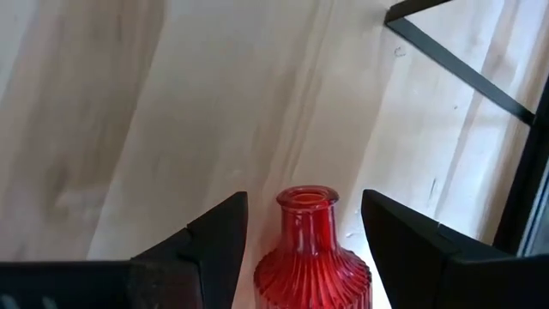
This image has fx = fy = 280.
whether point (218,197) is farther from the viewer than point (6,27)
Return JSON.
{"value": true}

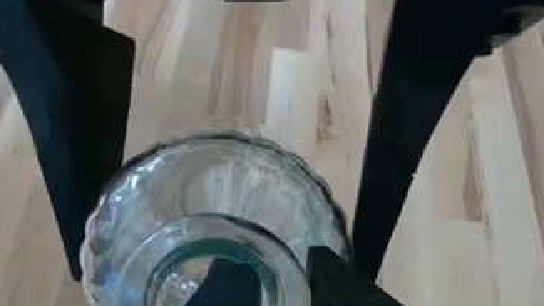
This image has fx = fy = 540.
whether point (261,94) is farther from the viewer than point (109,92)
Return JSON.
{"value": true}

